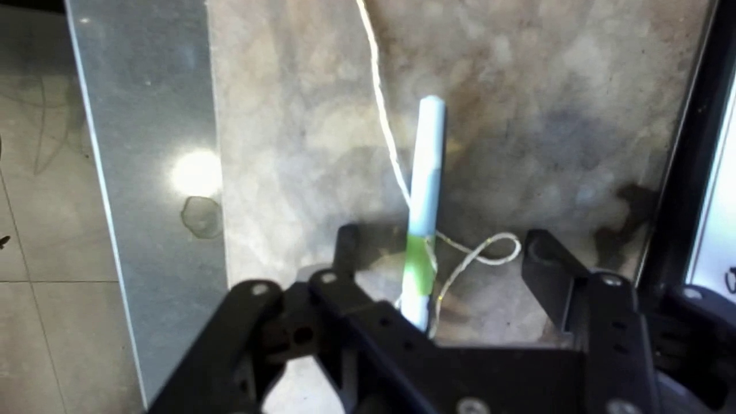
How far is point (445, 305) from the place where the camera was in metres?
0.176

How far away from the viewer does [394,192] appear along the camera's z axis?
0.523ft

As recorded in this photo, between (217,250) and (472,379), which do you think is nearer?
(472,379)

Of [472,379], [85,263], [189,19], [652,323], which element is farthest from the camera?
[85,263]

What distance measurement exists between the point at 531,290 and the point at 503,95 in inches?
2.95

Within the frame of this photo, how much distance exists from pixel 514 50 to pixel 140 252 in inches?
6.23

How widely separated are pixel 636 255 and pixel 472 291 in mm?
66

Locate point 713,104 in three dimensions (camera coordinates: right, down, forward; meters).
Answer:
(0.109, -0.033, 0.134)

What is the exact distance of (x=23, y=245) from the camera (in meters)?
1.056

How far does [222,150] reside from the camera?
15.3 cm

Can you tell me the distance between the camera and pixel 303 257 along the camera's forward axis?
0.167 m

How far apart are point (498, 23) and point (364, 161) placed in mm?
65

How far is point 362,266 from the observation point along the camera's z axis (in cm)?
16.9

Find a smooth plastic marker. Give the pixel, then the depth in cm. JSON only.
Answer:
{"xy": [424, 184], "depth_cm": 15.4}

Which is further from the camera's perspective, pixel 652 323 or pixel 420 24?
pixel 420 24

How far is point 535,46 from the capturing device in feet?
0.469

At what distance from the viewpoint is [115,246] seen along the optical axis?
6.52 inches

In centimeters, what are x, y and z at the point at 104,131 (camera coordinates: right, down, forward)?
(-9.4, -2.7, 15.1)
